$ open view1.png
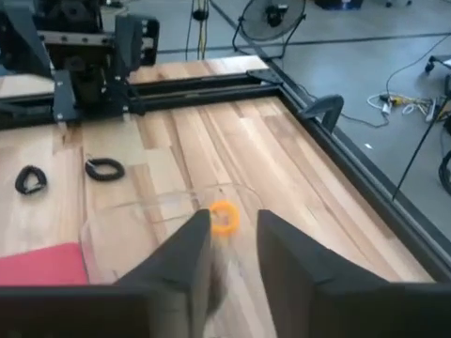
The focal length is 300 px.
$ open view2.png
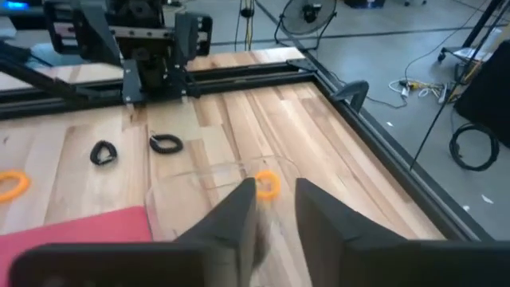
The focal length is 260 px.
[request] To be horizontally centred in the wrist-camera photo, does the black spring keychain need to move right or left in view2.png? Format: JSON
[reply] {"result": "right"}
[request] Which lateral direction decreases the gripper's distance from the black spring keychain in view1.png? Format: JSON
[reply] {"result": "left"}
